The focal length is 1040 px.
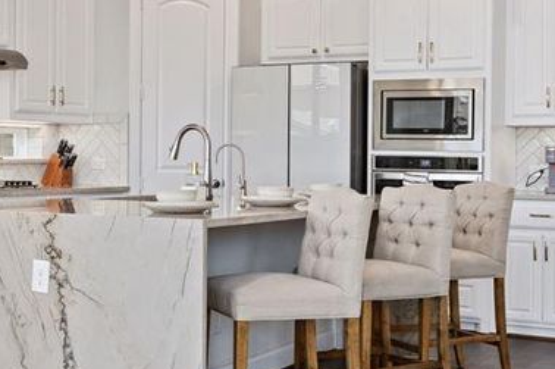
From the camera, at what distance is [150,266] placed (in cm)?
354

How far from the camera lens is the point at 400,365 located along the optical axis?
4651mm

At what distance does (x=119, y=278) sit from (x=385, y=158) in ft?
11.1

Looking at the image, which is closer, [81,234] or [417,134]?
[81,234]

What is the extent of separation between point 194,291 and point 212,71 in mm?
3835

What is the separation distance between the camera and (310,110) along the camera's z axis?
6.83 metres

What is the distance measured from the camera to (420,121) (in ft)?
21.6

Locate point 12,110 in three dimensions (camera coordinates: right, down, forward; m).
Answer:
(-1.64, -0.46, 6.34)

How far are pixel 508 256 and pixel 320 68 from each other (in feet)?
5.47

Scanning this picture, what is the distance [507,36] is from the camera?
262 inches

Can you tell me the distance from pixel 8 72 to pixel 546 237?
3409 mm

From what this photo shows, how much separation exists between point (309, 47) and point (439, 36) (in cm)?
103

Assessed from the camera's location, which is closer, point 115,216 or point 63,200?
point 115,216

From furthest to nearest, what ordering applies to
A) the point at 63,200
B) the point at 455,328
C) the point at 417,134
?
the point at 417,134, the point at 455,328, the point at 63,200

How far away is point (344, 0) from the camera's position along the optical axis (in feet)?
23.2

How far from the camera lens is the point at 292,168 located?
687cm

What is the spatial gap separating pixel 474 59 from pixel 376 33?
0.67 meters

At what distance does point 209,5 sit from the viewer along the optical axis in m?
7.08

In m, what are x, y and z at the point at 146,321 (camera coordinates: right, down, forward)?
(-0.45, 0.47, 3.55)

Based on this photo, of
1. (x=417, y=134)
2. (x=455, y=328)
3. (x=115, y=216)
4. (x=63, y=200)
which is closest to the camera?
(x=115, y=216)

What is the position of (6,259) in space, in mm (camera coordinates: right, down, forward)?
(-1003, 278, 3799)

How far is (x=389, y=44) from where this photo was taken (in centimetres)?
673
